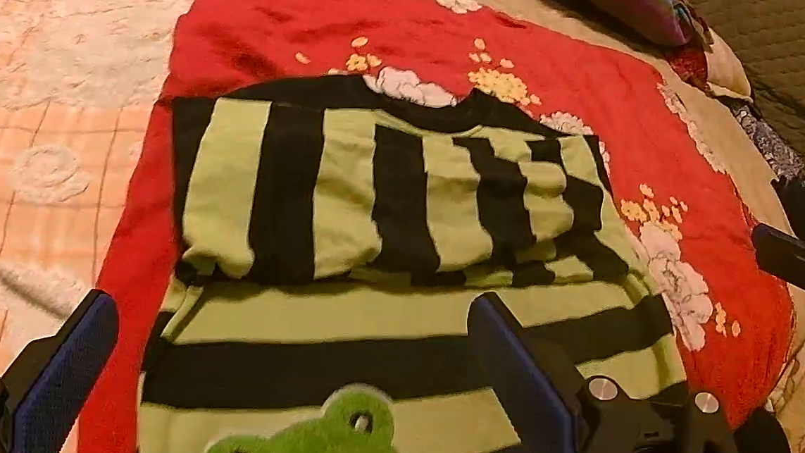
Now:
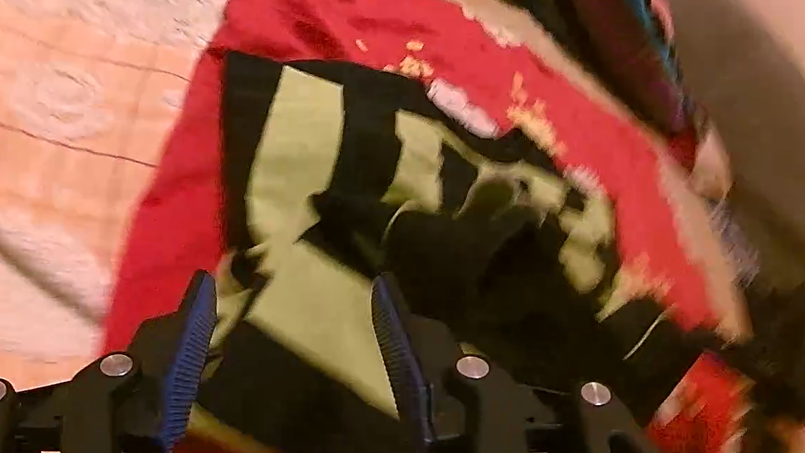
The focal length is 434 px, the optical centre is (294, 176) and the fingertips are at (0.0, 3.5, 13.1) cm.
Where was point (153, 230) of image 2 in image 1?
[126, 255]
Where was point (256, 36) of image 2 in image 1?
[197, 79]
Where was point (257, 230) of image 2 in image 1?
[190, 239]
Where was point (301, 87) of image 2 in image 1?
[228, 116]
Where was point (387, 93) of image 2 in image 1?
[319, 96]
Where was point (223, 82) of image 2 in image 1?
[171, 127]
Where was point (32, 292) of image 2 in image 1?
[43, 316]
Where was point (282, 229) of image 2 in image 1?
[214, 234]
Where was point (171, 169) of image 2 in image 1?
[136, 205]
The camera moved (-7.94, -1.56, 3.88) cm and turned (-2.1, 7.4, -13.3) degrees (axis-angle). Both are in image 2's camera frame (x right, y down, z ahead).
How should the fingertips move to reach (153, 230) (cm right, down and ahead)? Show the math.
Match in image 1: (126, 255)
Lens distortion: too large to triangulate
Estimated depth ~ 20.2 cm
Right of the camera ~ -6.8 cm
Down from the camera ~ 2.6 cm
From the fingertips = (right, down, depth) - fingertips = (-6.8, 2.6, 20.2) - (0.0, 3.5, 13.1) = (-6.8, -0.9, 7.1) cm
Between the fingers? no
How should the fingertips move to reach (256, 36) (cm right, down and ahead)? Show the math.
Match in image 1: (197, 79)
Lens distortion: small
Without the rotation = (197, 79) rotated by (2.1, -7.4, 13.3) degrees = (164, 31)
Disparity in x = 164 - 256 = -92 px
Pixels from centre = 164 - 294 = -130 px
Depth = (focal length * move right - pixels from centre * move ahead) / disparity = (434 * (-7.94) - (-130) * 3.88) / (-92) = (-3445.96 - (-504.4)) / (-92) = -2941.56 / (-92) = 32.0 cm
Right of the camera ~ -2.9 cm
Down from the camera ~ -10.8 cm
From the fingertips = (right, down, depth) - fingertips = (-2.9, -10.8, 32.0) - (0.0, 3.5, 13.1) = (-2.9, -14.3, 18.9) cm
Between the fingers? no
